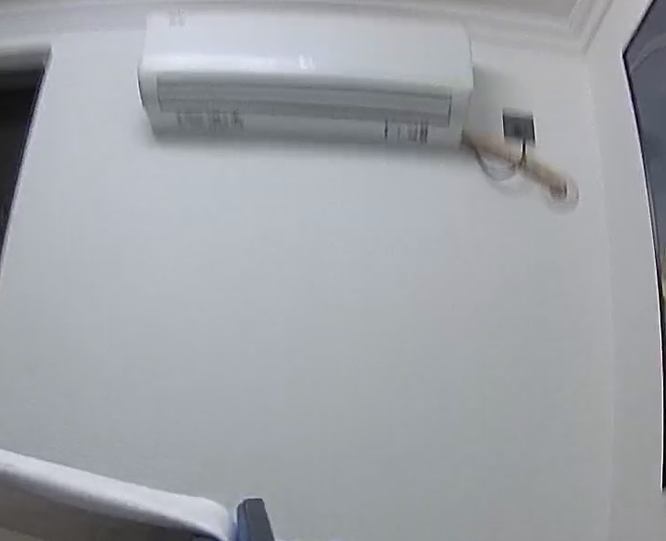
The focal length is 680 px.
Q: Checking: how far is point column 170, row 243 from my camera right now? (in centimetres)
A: 169.8 centimetres
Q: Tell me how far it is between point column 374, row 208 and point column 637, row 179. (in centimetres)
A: 66.3 centimetres
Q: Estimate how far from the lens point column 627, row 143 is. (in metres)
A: 1.559 metres
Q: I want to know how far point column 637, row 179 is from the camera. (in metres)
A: 1.499 metres
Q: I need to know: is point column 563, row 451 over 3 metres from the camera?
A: no
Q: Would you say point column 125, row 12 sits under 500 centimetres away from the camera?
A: yes
